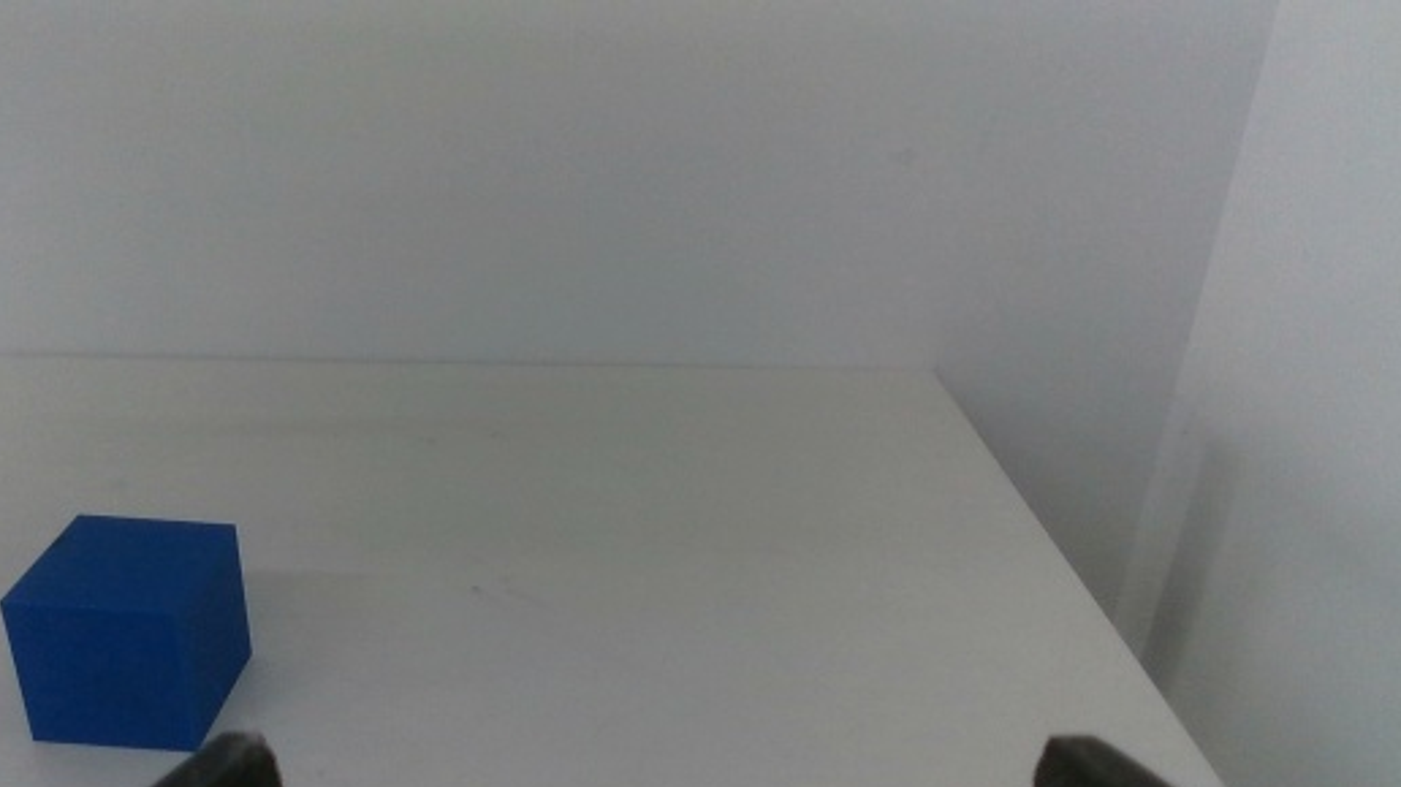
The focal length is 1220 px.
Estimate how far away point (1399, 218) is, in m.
0.502
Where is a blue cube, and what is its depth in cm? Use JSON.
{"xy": [128, 630], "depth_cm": 35.1}
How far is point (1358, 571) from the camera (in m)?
0.531
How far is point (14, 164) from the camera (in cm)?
59.6
